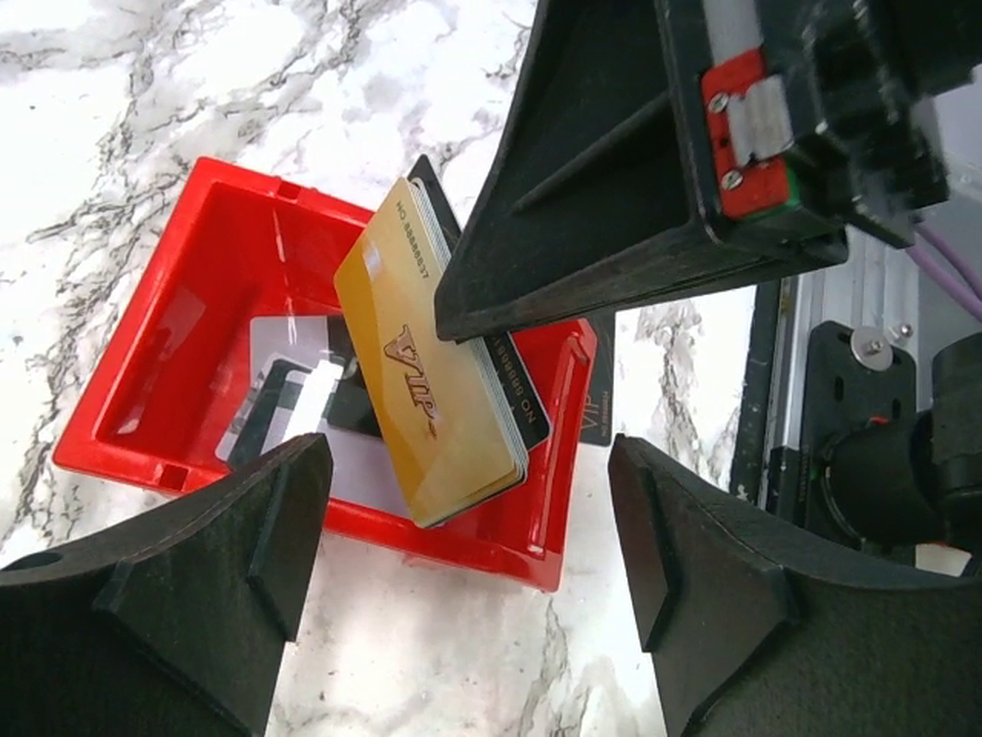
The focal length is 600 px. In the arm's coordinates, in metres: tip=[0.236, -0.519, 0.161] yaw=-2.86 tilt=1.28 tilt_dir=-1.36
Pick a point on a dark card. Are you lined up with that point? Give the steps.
Dark card: at (599, 415)
Spot straight below the gripper: (468, 452)
Offset right in the picture ≈ 0.094 m
Offset up in the picture ≈ 0.062 m
Picture right, in the arm's axes = (cos(yaw), sin(yaw)) = (cos(-2.86), sin(-2.86)) = (-0.961, -0.278)
Picture up, in the arm's axes = (-sin(yaw), cos(yaw)) = (0.278, -0.961)
Move = offset right * picture right + offset up * picture up = 0.094 * (-0.961, -0.278) + 0.062 * (0.278, -0.961) = (-0.073, -0.086) m
Goal = tip + move = (0.236, -0.519) + (-0.073, -0.086) = (0.163, -0.605) m
Distance to move = sqrt((-0.073)^2 + (-0.086)^2) = 0.113 m
Lined up (within 0.02 m)? 0.113 >= 0.02, so no
